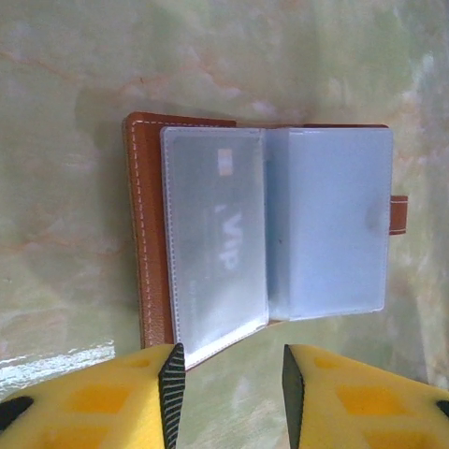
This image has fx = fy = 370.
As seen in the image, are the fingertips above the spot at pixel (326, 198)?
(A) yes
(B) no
B
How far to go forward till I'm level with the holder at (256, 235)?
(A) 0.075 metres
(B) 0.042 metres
A
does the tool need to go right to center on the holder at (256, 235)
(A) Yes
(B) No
A
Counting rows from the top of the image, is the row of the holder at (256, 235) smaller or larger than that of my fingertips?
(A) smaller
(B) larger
A
